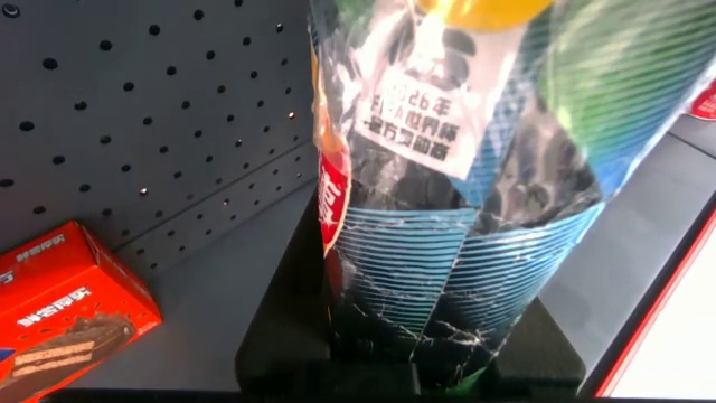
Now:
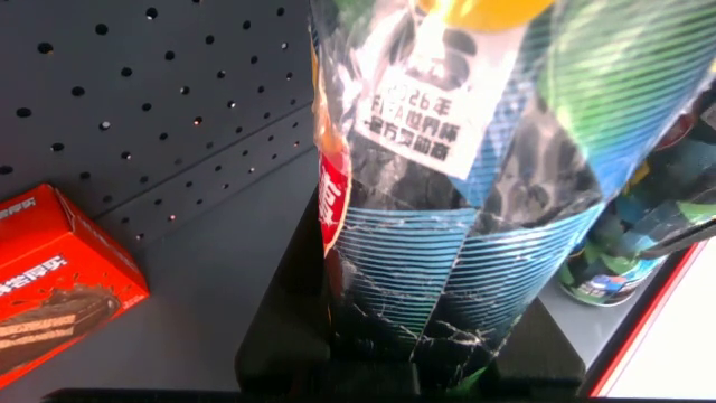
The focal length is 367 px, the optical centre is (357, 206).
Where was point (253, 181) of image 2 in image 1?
[258, 212]
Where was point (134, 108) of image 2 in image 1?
[152, 151]
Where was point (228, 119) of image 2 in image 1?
[236, 156]
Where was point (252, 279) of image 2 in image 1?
[258, 305]
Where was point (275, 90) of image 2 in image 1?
[279, 128]
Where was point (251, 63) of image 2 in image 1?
[257, 106]
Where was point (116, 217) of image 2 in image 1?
[133, 249]
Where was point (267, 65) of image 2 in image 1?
[273, 107]
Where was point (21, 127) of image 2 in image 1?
[54, 172]
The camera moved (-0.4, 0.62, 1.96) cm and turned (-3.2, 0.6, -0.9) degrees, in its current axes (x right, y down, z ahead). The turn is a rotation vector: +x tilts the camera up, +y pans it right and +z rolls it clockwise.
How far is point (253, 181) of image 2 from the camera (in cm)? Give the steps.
In image 1: (258, 212)
Lens distortion: small
With the camera's turn undone = (258, 212) rotated by (3.2, -0.6, 0.9) degrees = (254, 190)
Disparity in y = 190 − 181 = 9 px, too small to triangulate
Depth by eye ≈ 32.1 cm
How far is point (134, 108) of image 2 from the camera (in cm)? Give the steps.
In image 1: (152, 151)
Lens distortion: small
With the camera's turn undone = (152, 151) rotated by (3.2, -0.6, 0.9) degrees = (146, 126)
Disparity in y = 126 − 108 = 18 px
Pixels from centre = 126 − 206 = -80 px
Depth = (focal length × move down − pixels from centre × move ahead) ÷ disparity = (367 × 0.62 − (-80) × 1.96) ÷ 18 = (227.54 − (-156.8)) ÷ 18 = 384.34 ÷ 18 = 21.4 cm
